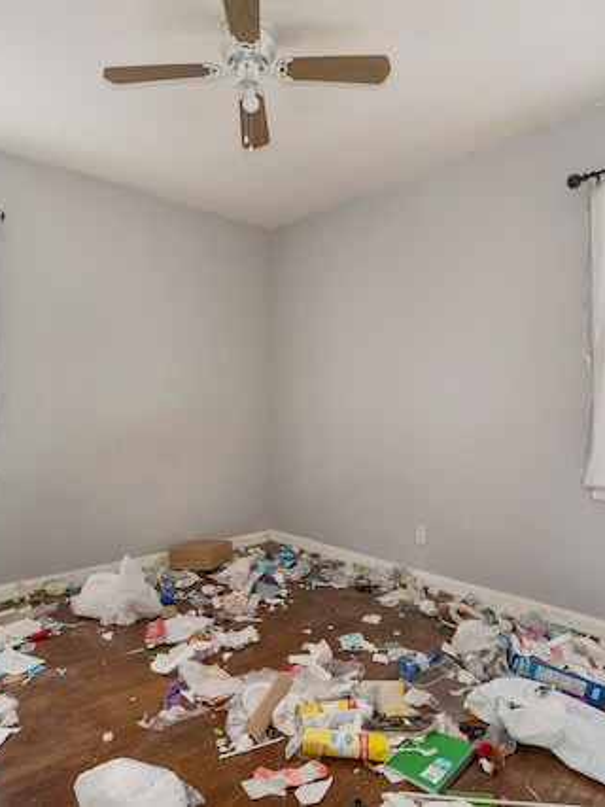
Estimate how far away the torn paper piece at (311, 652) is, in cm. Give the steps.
Edges: (287, 660), (332, 652)
True size ≈ 21.3 cm
Apparent size = √((332 − 287)² + (660 − 652)²) = 46 px
Focal length ≈ 510 px
Depth = focal length × true size / apparent size = 510 × 21.3 / 46 = 236.2 cm
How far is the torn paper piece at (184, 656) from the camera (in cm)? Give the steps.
Edges: (152, 672), (212, 642)
True size ≈ 30.5 cm
Apparent size = √((212 − 152)² + (672 − 642)²) = 67 px
Depth = focal length × true size / apparent size = 510 × 30.5 / 67 = 232.2 cm
